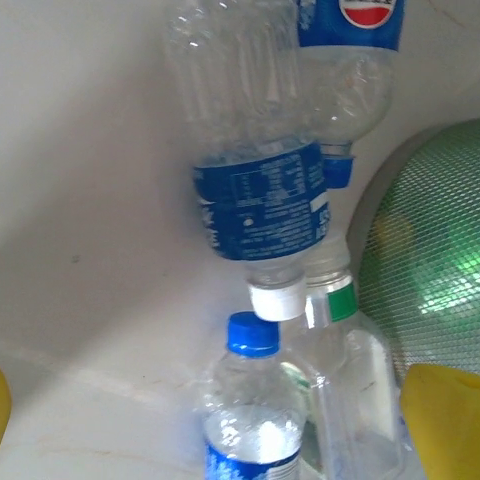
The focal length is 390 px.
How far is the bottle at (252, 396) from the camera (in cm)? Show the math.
Physical size ~ 5.9 cm
Edge pixels: (202, 396), (300, 396)
Size in the image = 300 - 202 = 98 px
Depth = focal length * physical size / size in the image = 390 * 5.9 / 98 = 23.5 cm
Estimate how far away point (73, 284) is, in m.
0.20
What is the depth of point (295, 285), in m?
0.20
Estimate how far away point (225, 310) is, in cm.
24.2
